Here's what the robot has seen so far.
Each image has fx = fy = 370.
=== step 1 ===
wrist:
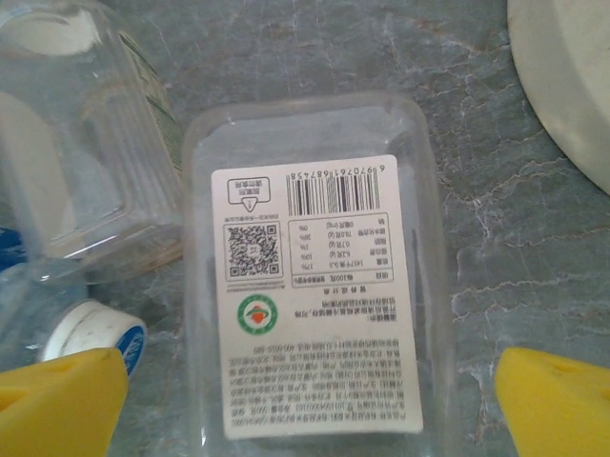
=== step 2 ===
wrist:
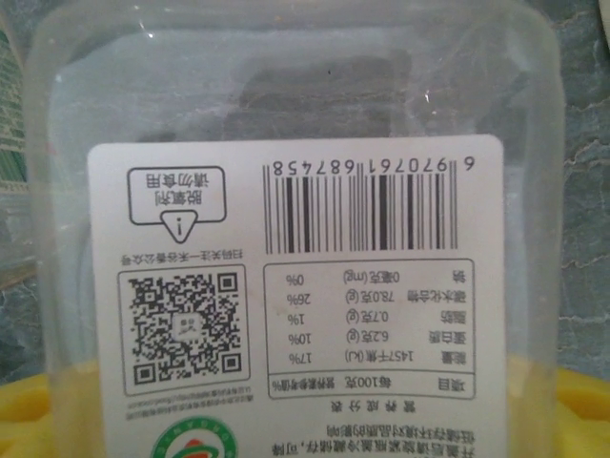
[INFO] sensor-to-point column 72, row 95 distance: 0.104 m
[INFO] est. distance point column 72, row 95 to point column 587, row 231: 0.156 m
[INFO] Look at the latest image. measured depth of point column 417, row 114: 0.108 m
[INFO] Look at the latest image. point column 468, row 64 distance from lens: 0.107 m
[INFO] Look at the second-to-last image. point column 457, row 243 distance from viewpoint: 0.164 m
